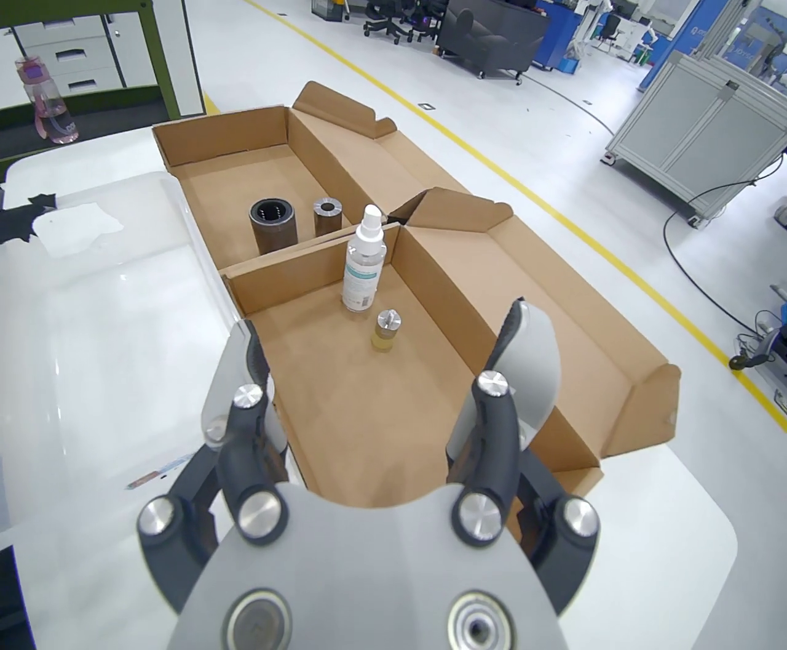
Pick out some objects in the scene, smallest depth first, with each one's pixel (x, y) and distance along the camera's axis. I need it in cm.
white spray bottle: [366, 253], 28.8 cm
open cardboard box: [368, 404], 31.1 cm
small metal cylinder: [388, 322], 31.2 cm
small metal cylinder: [273, 223], 33.4 cm
small metal cylinder: [328, 212], 38.6 cm
open cardboard box: [329, 143], 46.0 cm
white drawer cabinet: [106, 78], 127.5 cm
black office chair: [608, 33], 518.7 cm

